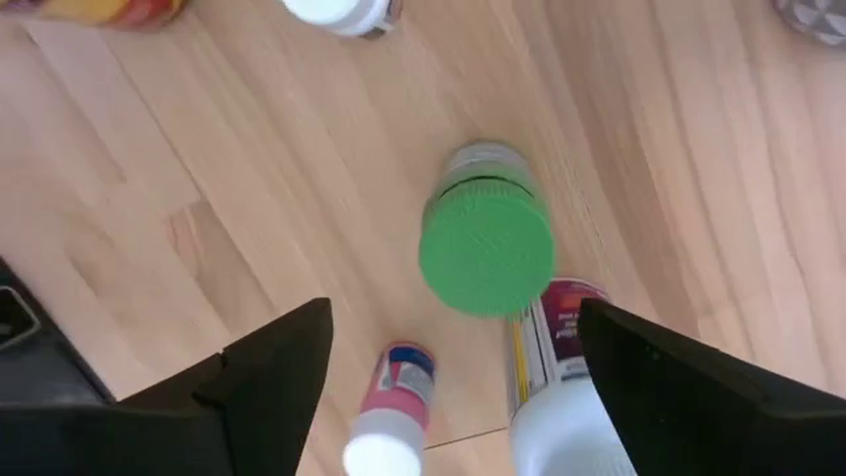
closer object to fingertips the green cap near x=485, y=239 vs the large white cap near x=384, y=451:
the green cap
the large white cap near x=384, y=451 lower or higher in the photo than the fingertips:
lower
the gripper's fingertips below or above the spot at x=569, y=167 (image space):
below
